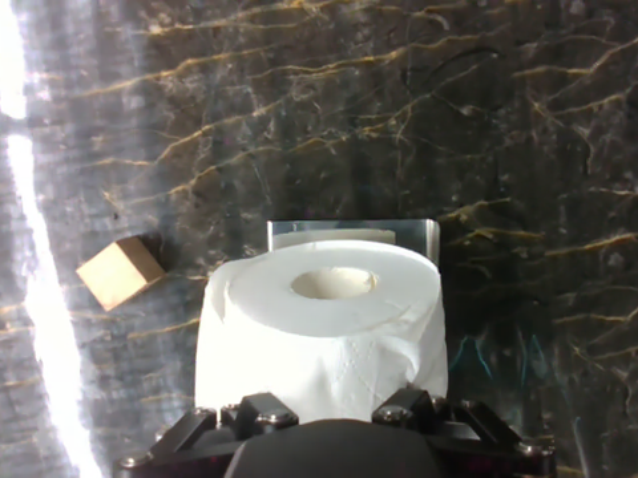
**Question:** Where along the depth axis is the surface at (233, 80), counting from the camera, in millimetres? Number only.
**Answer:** 355

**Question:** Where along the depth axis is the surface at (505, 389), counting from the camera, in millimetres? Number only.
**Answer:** 366

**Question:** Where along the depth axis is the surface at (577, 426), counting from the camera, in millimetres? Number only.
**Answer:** 366

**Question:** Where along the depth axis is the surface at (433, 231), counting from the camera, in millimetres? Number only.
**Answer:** 347

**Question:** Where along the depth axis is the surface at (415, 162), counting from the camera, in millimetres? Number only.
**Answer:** 353

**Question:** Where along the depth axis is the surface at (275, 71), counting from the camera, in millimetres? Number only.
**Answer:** 353

